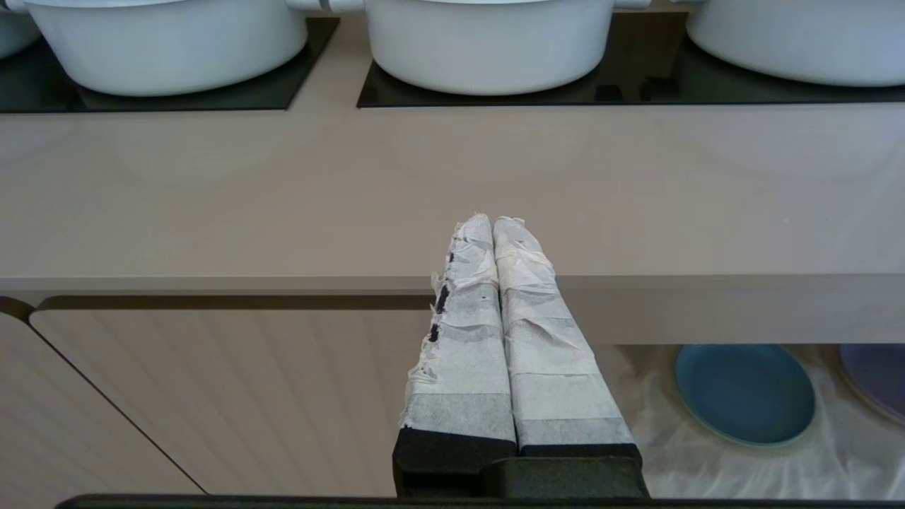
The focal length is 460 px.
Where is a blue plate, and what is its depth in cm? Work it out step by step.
Position in the image: (744, 392)
Edge pixels: (679, 395), (815, 395)
Span in pixels = 815 - 679 = 136 px
Real span: about 19.3 cm
Depth = focal length * real span / span in pixels = 460 * 19.3 / 136 = 65.3 cm
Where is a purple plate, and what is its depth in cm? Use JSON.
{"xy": [876, 377], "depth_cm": 70.6}
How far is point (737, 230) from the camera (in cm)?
36.1
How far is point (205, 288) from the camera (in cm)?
33.4
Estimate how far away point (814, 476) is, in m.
0.646
